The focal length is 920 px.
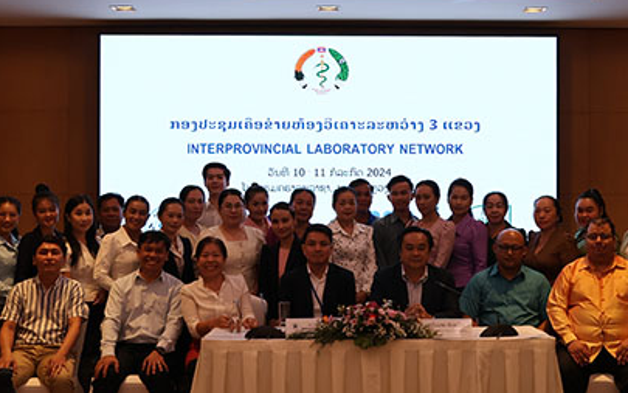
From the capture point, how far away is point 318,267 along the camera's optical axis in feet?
17.5

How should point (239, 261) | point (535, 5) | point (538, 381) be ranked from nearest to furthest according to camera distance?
point (538, 381) → point (239, 261) → point (535, 5)

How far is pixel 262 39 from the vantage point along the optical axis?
332 inches

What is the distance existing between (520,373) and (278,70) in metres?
4.65

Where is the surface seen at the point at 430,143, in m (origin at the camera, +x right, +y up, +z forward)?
(1.06, 0.48, 8.30)

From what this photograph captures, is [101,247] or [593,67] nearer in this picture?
[101,247]

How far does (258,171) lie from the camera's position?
838cm

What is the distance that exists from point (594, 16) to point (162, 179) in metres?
4.16

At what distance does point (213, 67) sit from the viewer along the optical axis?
8413mm

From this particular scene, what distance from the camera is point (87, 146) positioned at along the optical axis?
28.6 feet

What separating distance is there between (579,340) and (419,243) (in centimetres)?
106

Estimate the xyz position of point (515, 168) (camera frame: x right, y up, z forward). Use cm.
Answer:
(186, 26, 833)

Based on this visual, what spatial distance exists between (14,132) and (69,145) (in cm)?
52

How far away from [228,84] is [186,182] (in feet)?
3.17

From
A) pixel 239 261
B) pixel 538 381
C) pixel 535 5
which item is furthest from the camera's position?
pixel 535 5

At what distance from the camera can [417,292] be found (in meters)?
5.26

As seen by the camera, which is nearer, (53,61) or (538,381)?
(538,381)

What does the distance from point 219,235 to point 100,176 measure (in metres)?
2.95

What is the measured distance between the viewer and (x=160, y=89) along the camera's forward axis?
27.7 ft

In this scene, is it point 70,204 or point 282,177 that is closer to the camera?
point 70,204

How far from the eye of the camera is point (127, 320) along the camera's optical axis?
5.31 m

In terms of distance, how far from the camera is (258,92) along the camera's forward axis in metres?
8.39

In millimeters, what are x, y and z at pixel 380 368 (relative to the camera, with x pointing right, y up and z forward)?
(324, -832, 4416)
